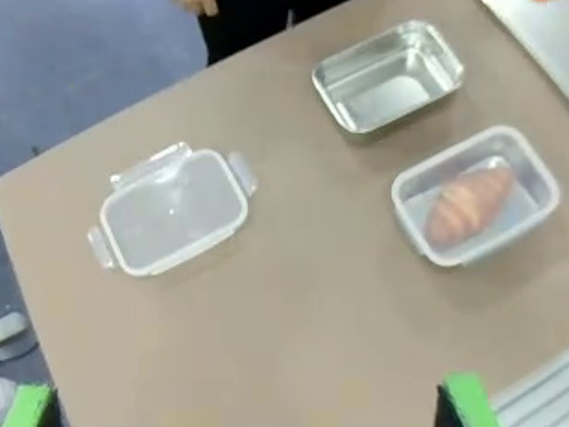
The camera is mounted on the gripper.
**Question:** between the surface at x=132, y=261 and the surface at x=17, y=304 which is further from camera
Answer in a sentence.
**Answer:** The surface at x=17, y=304 sits farther back.

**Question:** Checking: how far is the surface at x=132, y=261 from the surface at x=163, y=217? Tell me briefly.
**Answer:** Around 73 millimeters, point to point.

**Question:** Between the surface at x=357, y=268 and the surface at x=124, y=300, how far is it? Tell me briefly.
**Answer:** ~302 millimeters

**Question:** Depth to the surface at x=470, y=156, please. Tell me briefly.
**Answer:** Depth: 839 millimeters.

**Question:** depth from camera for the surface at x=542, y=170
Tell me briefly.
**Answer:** Maybe 795 millimeters.

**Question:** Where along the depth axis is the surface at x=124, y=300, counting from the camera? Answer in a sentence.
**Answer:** Its depth is about 849 millimeters.

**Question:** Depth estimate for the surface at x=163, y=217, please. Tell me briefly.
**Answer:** 886 millimeters from the camera.

